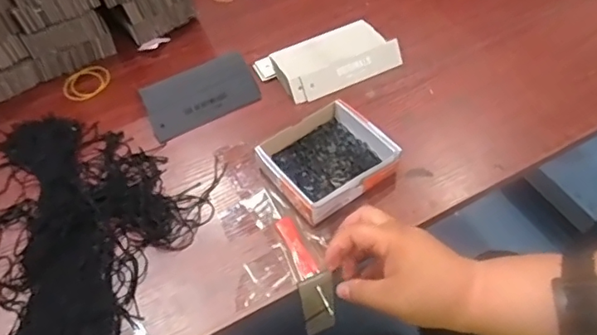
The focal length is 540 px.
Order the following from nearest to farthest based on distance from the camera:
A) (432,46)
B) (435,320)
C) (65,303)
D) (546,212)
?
(435,320), (65,303), (432,46), (546,212)

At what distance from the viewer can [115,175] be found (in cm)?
56.9

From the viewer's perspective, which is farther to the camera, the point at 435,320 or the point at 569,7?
the point at 569,7

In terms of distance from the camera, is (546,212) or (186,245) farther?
(546,212)

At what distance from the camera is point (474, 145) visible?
57.3 centimetres

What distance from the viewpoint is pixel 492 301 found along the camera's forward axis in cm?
39.1

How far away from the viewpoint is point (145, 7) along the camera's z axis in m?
0.668

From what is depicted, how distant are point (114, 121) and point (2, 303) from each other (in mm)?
228

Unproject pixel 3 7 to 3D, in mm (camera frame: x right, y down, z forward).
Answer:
(-325, -177, 593)

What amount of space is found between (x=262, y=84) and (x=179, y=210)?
0.191 metres

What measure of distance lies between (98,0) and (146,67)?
96mm

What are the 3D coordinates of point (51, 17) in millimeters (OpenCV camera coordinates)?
(-284, -172, 620)

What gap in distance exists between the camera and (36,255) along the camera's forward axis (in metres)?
0.504

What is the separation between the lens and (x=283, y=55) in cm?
63.9

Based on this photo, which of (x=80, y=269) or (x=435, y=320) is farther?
(x=80, y=269)

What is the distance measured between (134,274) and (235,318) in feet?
0.352

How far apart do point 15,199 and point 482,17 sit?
588mm

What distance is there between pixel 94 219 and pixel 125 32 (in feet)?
0.950

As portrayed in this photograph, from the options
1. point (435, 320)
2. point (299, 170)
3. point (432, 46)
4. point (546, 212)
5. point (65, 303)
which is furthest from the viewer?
point (546, 212)

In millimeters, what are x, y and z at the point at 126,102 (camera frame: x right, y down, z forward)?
(-206, -78, 644)

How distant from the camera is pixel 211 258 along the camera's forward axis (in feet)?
1.681

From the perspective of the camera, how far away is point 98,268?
1.650 feet

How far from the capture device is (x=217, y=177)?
56.6 cm
